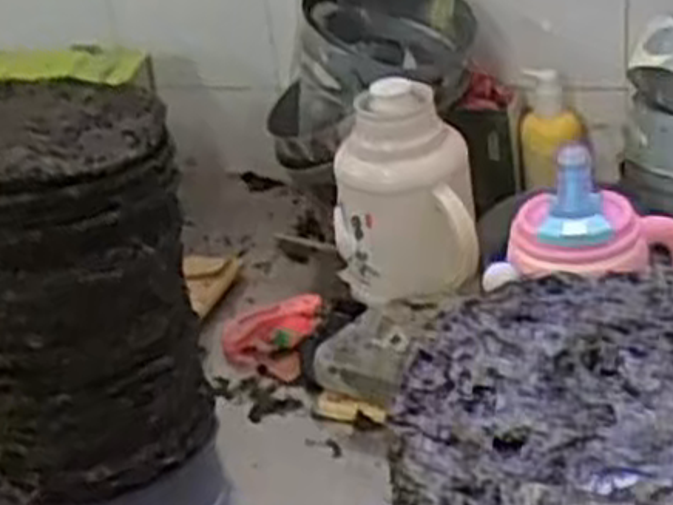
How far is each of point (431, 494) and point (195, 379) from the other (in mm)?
586

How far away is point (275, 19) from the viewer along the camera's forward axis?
3.969 ft

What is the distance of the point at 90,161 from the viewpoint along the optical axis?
834 millimetres

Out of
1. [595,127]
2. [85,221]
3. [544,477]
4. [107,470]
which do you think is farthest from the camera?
[595,127]

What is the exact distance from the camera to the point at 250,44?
4.092ft

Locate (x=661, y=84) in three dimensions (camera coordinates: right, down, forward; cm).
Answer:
(30.2, -15.6, 107.2)

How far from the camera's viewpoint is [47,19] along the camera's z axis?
132.9 centimetres

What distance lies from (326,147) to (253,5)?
196 millimetres

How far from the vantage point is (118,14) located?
1.29 m

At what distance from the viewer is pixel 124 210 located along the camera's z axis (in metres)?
0.85

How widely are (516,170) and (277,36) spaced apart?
0.29 metres

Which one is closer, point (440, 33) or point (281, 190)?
point (440, 33)

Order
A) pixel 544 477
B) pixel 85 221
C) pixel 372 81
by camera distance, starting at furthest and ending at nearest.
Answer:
1. pixel 372 81
2. pixel 85 221
3. pixel 544 477

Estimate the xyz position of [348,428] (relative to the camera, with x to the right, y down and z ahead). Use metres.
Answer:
(0.010, 0.147, 0.983)

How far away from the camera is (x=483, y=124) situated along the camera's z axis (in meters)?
1.15

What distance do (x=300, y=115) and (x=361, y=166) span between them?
129 millimetres

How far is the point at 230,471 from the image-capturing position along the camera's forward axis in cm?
96.8

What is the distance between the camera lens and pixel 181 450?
38.27 inches

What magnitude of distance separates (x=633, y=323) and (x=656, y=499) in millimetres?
103

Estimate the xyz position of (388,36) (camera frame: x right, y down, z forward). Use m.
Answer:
(0.053, -0.223, 1.195)

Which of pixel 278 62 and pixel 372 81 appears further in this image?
pixel 278 62

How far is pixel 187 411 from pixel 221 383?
2.85 inches

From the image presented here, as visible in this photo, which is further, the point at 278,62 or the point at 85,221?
the point at 278,62
